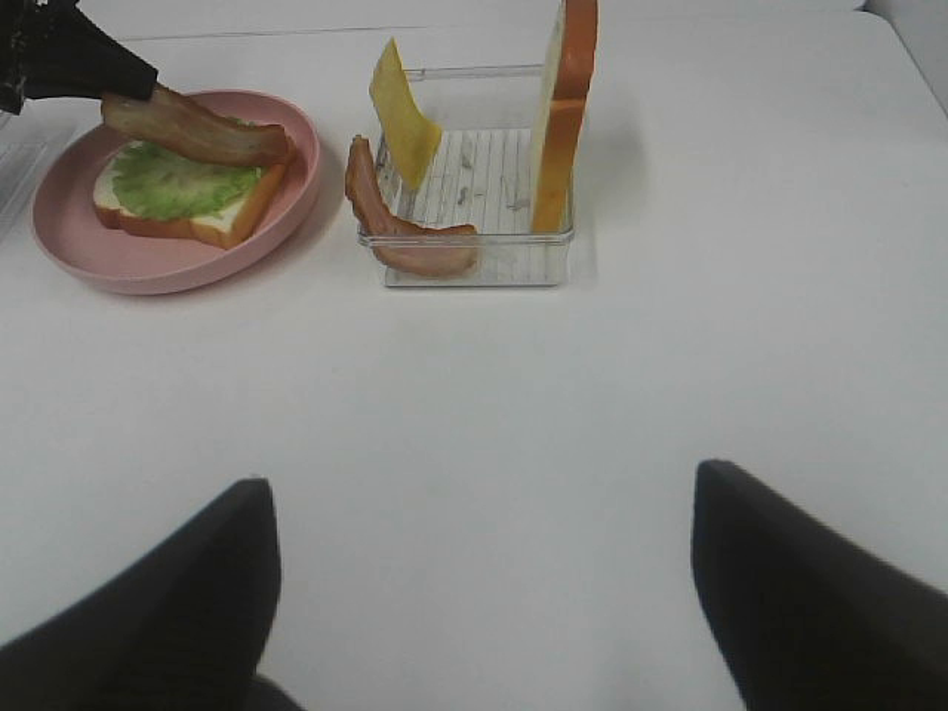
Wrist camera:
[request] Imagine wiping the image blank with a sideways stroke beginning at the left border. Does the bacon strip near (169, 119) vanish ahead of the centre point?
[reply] yes
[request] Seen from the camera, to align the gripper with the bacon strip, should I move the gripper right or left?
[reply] left
